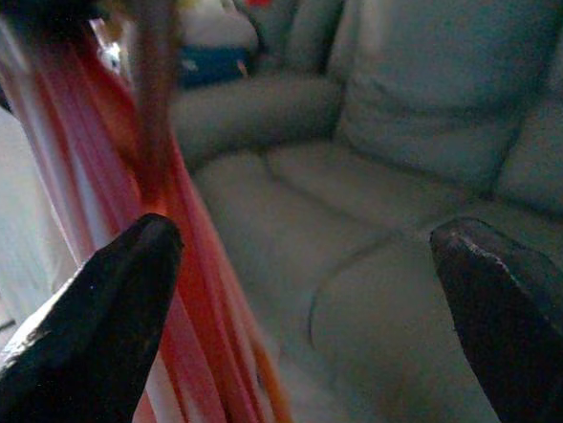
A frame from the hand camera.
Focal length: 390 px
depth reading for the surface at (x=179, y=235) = 10.0 centimeters
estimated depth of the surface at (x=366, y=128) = 103.3 centimeters
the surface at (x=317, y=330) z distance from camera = 60.4 centimeters
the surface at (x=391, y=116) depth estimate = 97.5 centimeters
